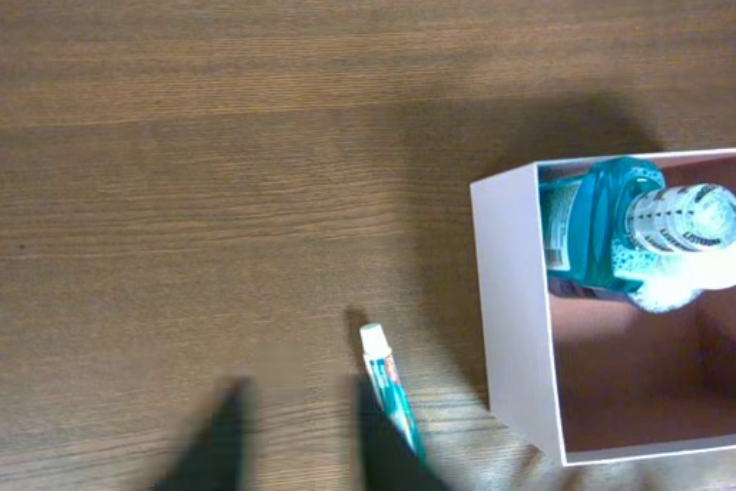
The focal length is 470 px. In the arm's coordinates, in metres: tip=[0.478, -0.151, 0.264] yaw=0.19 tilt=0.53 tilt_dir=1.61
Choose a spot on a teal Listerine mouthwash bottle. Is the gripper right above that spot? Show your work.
Teal Listerine mouthwash bottle: pixel (623, 219)
Spot straight below the gripper: (272, 300)
Error right in the image ≈ 0.184 m
Error up in the image ≈ 0.054 m
Image right, in the arm's axes = (cos(yaw), sin(yaw)) = (cos(0.19), sin(0.19)) = (0.982, 0.189)
Image up, in the arm's axes = (-sin(yaw), cos(yaw)) = (-0.189, 0.982)
Move = error right × image right + error up × image up = 0.184 × (0.982, 0.189) + 0.054 × (-0.189, 0.982) = (0.170, 0.088) m
Target = tip + move = (0.478, -0.151) + (0.170, 0.088) = (0.648, -0.063) m
Distance to move = √(0.170² + 0.088²) = 0.191 m
Lined up (within 0.02 m)? 0.191 ≥ 0.02, so no
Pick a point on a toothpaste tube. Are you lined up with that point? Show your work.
Toothpaste tube: pixel (378, 354)
Spot straight below the gripper: (272, 300)
Error right in the image ≈ 0.079 m
Error up in the image ≈ -0.038 m
Image right, in the arm's axes = (cos(yaw), sin(yaw)) = (cos(0.19), sin(0.19)) = (0.982, 0.189)
Image up, in the arm's axes = (-sin(yaw), cos(yaw)) = (-0.189, 0.982)
Move = error right × image right + error up × image up = 0.079 × (0.982, 0.189) + (-0.038) × (-0.189, 0.982) = (0.085, -0.022) m
Target = tip + move = (0.478, -0.151) + (0.085, -0.022) = (0.563, -0.173) m
Distance to move = √(0.085² + (-0.022)²) = 0.088 m
Lined up (within 0.02 m)? 0.088 ≥ 0.02, so no
